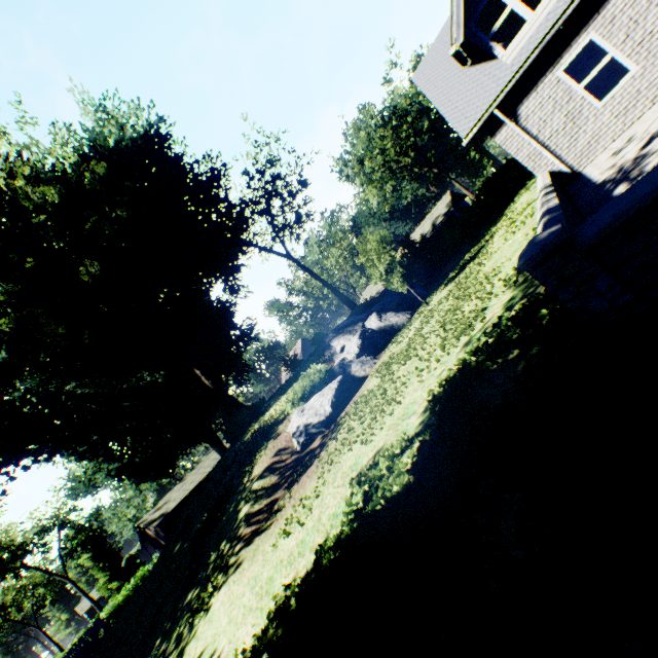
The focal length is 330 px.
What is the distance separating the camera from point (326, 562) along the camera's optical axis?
450 cm

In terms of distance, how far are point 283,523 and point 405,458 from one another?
4.31m

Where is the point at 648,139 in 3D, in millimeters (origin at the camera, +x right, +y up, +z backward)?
(6534, 3883, -6734)

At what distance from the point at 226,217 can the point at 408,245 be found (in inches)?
683

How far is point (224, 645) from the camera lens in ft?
18.1

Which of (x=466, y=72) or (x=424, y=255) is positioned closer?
(x=466, y=72)

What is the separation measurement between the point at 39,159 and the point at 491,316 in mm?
28615

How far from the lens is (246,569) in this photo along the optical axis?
727 cm

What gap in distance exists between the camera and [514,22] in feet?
47.5

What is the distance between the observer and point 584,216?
20.5 ft

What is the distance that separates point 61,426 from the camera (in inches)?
942

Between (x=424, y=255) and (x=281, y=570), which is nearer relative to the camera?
(x=281, y=570)

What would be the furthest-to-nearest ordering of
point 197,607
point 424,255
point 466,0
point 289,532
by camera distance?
point 424,255 > point 466,0 > point 197,607 > point 289,532

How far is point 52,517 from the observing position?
5000cm

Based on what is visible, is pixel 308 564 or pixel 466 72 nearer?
pixel 308 564

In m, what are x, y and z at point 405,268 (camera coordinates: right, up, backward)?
(3.78, 2.97, -16.23)

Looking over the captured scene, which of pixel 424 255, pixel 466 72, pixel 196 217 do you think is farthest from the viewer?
pixel 424 255

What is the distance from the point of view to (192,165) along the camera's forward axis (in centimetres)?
3044

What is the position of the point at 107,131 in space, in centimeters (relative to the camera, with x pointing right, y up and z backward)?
(-1430, 1277, -2123)

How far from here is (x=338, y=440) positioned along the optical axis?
369 inches

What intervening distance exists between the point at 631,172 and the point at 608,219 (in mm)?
5027

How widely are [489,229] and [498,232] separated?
5678 millimetres

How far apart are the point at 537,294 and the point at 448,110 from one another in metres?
10.3
